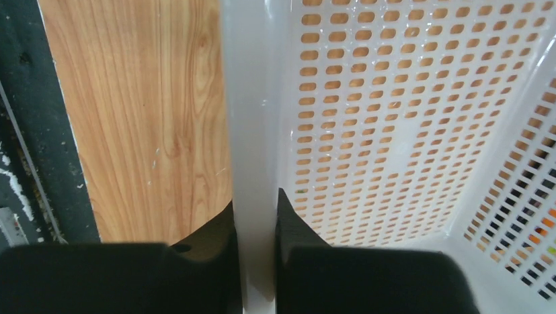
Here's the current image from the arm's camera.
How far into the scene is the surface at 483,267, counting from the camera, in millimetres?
about 278 millimetres
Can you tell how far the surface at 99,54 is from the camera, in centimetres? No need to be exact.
about 15 centimetres
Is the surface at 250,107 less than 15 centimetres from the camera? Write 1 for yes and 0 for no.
1
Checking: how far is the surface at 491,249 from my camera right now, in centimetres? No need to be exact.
about 27 centimetres
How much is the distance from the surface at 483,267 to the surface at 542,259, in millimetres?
about 53 millimetres
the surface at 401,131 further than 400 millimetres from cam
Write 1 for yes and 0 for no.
0
